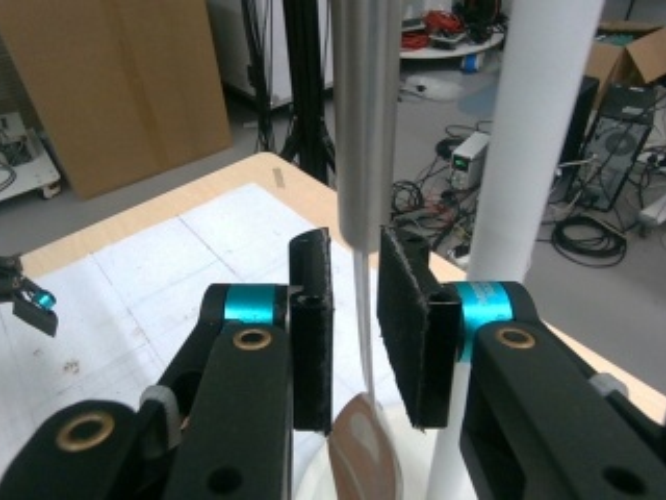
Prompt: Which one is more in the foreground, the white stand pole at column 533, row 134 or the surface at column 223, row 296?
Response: the surface at column 223, row 296

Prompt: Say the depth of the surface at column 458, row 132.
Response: 2.22 m

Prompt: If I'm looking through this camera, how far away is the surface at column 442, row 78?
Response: 2.74 m

